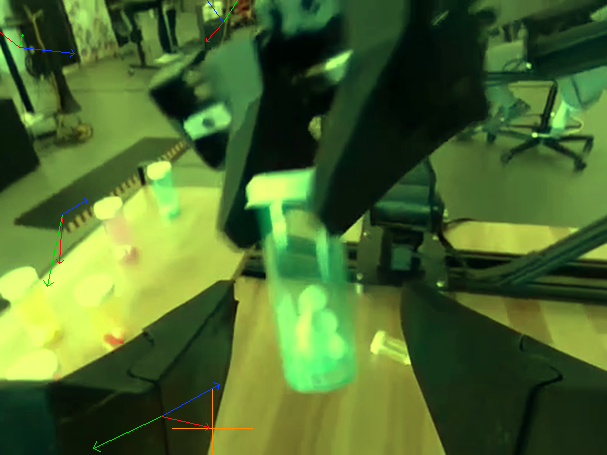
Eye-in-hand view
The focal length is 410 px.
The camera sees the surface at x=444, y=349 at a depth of 85 millimetres.
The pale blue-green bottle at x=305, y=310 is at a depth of 107 millimetres.
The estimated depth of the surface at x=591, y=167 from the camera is 2693 millimetres.
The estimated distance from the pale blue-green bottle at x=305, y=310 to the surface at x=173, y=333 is 42 millimetres.
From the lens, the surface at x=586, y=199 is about 2386 millimetres away.
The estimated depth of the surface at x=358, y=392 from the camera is 442 millimetres.
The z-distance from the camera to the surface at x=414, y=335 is 99 millimetres.
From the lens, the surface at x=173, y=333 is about 73 millimetres away.
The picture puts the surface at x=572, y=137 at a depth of 2909 millimetres.
